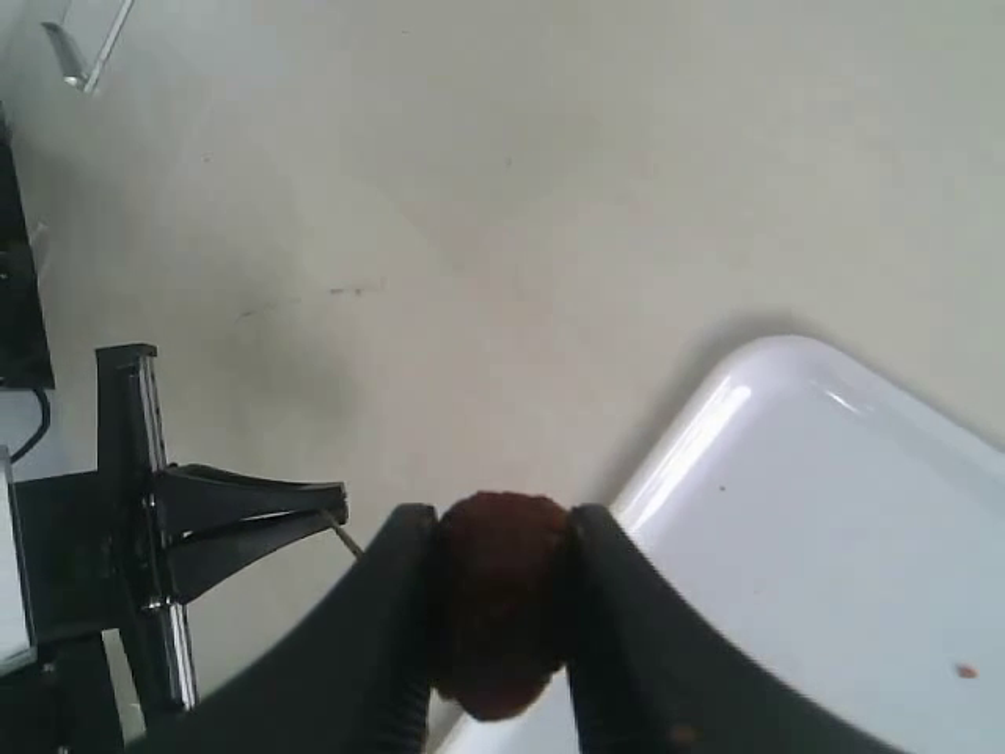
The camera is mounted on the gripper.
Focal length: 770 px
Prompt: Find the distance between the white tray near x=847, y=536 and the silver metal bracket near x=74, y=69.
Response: 119.2 cm

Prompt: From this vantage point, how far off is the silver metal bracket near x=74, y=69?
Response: 109.6 cm

